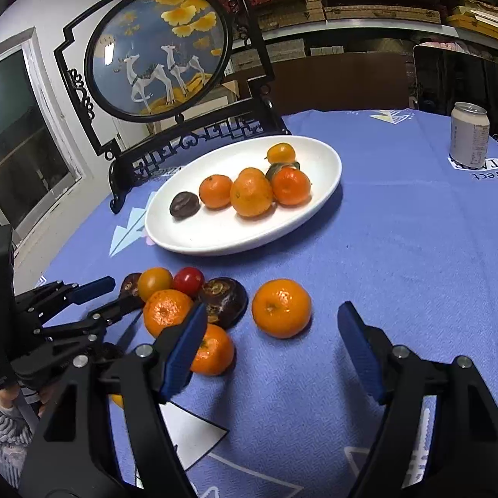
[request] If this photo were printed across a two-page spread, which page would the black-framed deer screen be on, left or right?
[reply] Left
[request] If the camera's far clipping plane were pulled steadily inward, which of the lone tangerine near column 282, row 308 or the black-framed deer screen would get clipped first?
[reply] The black-framed deer screen
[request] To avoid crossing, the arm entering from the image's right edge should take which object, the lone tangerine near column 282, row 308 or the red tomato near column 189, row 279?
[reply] The lone tangerine
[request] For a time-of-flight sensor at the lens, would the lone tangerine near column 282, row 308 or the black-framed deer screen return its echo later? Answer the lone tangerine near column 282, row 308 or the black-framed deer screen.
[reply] The black-framed deer screen
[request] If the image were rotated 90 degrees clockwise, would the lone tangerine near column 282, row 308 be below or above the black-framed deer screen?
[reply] Below
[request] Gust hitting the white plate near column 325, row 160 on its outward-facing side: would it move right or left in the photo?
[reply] Left
